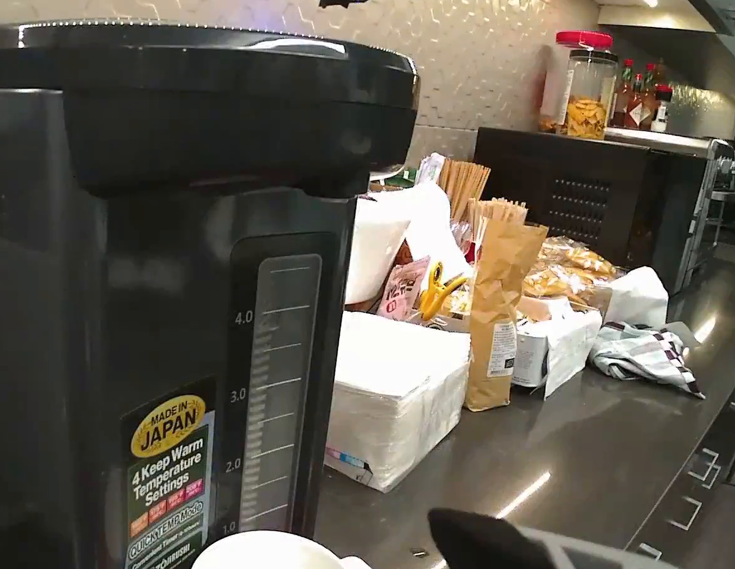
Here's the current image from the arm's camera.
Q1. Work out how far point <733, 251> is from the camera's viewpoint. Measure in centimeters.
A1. 234.8 centimeters

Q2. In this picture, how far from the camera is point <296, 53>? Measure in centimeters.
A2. 18.7 centimeters

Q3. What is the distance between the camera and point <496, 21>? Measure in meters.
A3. 1.298 meters

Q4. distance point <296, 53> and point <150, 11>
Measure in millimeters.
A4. 602 millimeters

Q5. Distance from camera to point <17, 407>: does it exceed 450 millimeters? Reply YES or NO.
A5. NO

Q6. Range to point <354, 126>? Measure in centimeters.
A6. 20.9 centimeters

